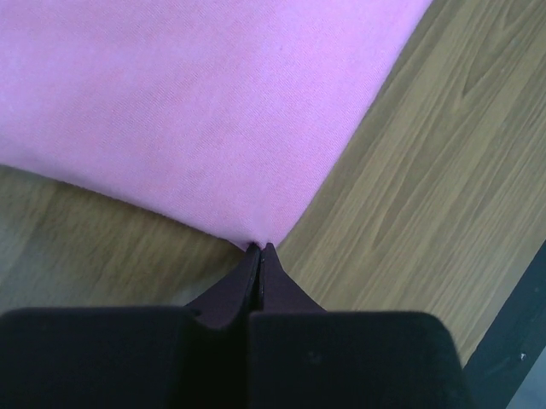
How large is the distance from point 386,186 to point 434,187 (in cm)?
4.0

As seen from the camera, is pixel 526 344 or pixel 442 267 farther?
pixel 526 344

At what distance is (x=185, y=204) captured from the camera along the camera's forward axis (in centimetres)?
13.0

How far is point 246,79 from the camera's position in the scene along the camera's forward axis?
0.420ft

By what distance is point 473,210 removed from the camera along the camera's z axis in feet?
0.73

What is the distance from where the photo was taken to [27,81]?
10.0 centimetres

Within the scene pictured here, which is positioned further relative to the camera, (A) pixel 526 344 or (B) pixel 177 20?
(A) pixel 526 344

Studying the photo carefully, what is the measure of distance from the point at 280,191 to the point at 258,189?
0.01 meters

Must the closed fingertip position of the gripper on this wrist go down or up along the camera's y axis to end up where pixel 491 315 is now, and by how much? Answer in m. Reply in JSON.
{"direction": "down", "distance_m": 0.075}

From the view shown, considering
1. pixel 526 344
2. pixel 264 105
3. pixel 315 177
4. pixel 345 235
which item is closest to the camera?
pixel 264 105

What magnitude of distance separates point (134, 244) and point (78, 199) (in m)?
0.03

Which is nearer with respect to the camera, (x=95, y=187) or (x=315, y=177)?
(x=95, y=187)

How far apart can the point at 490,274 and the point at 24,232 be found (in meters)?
0.30

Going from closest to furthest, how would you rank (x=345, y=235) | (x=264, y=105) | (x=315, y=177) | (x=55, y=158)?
(x=55, y=158)
(x=264, y=105)
(x=315, y=177)
(x=345, y=235)

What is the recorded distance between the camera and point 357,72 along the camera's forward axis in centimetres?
14.7

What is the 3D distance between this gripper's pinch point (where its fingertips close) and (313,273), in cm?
4.0

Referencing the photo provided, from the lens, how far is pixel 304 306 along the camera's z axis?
81 mm

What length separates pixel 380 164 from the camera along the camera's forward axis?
0.567 ft

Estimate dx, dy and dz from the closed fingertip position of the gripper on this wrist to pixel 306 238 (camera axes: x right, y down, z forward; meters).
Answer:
(0.021, -0.002, 0.016)

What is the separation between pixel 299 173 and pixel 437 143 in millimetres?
93

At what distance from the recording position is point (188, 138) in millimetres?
125

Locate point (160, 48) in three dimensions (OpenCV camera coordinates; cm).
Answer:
(-3.9, -5.5, 11.3)

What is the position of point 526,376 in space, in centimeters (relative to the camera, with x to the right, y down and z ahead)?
(27.0, 17.9, 35.5)

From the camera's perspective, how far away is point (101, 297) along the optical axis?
128mm

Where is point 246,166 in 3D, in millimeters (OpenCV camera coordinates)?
(-12, -18, 137)

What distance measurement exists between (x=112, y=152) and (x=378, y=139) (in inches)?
4.78

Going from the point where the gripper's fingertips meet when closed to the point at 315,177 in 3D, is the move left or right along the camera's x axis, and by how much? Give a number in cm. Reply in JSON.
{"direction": "right", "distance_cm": 2.4}
